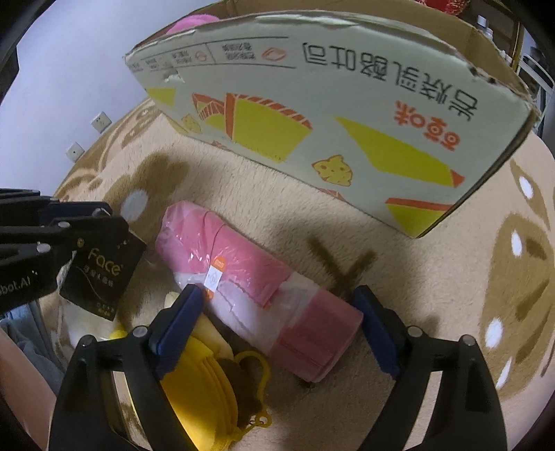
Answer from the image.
How far do you reckon the surface at (x=258, y=307) is from the surface at (x=196, y=295) in inches?
Answer:
~1.3 inches
How far do you reckon the surface at (x=300, y=187) is from the surface at (x=203, y=199) in inches?
Answer:
~2.8 inches
How far do you reckon the surface at (x=145, y=84) is from the surface at (x=448, y=236) in inches?
Answer:
~10.1 inches
Find the distance between the surface at (x=196, y=295) and the camera. Measure in inches.
Answer:
~4.0 inches
What is the depth value of the surface at (x=187, y=89) in inches?
Answer:
~4.1 inches
Estimate depth: the surface at (x=300, y=187). Measure in inches.
Answer:
~5.6 inches
What's the z-distance of the surface at (x=145, y=84) from the camera in inches?
Answer:
~4.8 inches
what is distance of the surface at (x=448, y=236) to the camera
Measure in inches.
Answer:
~4.3 inches
